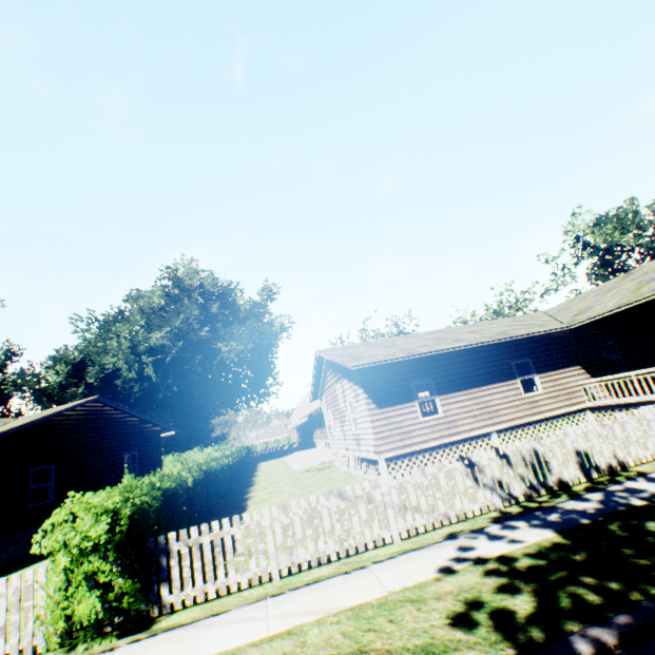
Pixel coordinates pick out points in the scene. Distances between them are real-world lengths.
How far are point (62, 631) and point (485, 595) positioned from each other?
6.67m

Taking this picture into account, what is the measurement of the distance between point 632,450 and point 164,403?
138 feet

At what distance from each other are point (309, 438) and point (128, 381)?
3409cm

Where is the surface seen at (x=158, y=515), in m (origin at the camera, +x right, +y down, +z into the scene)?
(-3.96, 4.43, 7.84)

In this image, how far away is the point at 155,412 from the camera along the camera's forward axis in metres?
67.6

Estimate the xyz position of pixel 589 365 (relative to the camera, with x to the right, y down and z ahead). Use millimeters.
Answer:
(12315, 1846, 15936)

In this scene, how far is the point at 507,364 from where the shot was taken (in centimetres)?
1520

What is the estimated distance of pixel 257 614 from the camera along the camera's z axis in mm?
5064

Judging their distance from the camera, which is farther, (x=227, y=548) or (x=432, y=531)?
(x=432, y=531)

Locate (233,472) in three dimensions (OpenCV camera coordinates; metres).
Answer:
(-6.31, 9.77, 22.47)

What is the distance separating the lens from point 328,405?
20.9m

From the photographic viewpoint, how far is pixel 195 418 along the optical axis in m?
45.8

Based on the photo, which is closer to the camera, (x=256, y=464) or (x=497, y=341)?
(x=497, y=341)

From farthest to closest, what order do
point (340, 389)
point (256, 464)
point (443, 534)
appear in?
point (256, 464) → point (340, 389) → point (443, 534)

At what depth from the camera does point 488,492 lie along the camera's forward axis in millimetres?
7524

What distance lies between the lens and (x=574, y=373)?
15645 mm

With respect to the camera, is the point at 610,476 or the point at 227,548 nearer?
the point at 227,548

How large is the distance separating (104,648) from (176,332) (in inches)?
1538

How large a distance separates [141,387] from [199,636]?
3633 centimetres

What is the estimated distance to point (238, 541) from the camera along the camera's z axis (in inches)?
252

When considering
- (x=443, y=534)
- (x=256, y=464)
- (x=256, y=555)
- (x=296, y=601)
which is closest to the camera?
(x=296, y=601)

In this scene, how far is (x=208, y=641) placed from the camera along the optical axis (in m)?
4.62

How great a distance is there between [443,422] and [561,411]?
5589 mm
